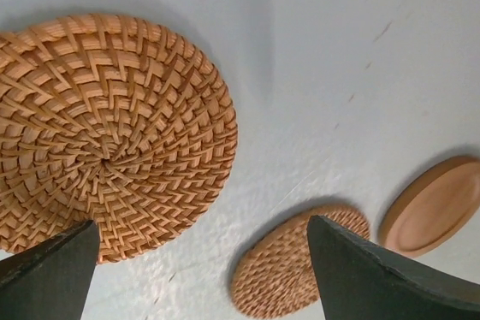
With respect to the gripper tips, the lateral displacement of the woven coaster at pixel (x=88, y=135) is 39 mm to the left.
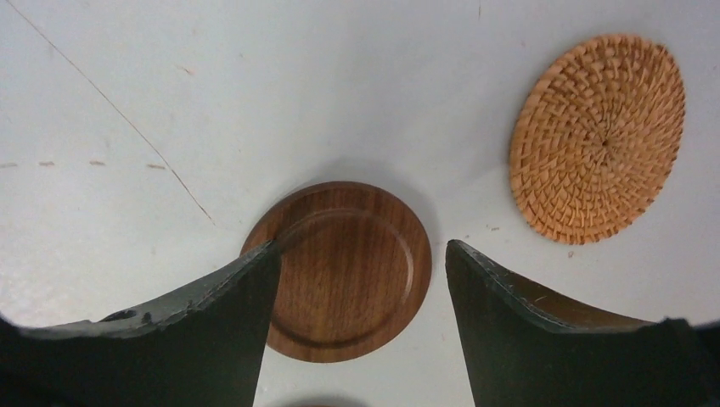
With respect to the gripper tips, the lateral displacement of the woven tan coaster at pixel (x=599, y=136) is 122 mm to the right.
